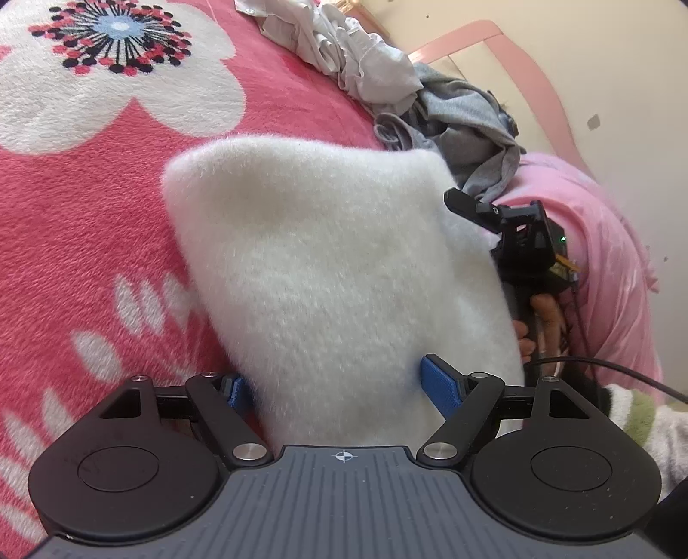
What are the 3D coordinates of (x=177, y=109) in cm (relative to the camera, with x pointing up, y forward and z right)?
(9.7, 14.2, -9.4)

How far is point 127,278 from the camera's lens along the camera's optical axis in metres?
0.096

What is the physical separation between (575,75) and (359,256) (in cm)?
146.9

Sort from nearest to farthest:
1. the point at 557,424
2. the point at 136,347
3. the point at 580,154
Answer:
1. the point at 557,424
2. the point at 136,347
3. the point at 580,154

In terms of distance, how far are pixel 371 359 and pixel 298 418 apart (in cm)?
3.7

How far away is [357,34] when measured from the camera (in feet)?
1.198

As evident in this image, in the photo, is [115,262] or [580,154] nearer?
[115,262]

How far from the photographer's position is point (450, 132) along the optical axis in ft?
1.310

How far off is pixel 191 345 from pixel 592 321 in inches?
17.69

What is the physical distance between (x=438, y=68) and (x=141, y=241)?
1.341 meters

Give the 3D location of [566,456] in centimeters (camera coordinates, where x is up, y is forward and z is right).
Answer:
(-3.8, 5.0, 4.8)

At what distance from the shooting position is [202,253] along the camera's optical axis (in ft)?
0.326

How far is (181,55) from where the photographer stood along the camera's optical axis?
0.157m

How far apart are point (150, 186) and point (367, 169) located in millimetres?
100

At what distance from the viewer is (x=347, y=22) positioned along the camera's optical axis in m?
0.369

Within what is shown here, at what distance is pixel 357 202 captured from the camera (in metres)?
0.135

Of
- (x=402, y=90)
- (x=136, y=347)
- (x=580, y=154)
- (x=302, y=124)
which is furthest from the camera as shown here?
(x=580, y=154)

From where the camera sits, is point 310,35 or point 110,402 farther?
point 310,35

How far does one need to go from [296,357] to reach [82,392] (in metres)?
0.074

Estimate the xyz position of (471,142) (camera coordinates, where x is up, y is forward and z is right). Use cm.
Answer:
(20.0, 40.1, 17.9)

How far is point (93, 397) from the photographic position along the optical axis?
0.071 m

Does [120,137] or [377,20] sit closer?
[120,137]

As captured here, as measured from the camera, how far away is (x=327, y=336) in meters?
0.114
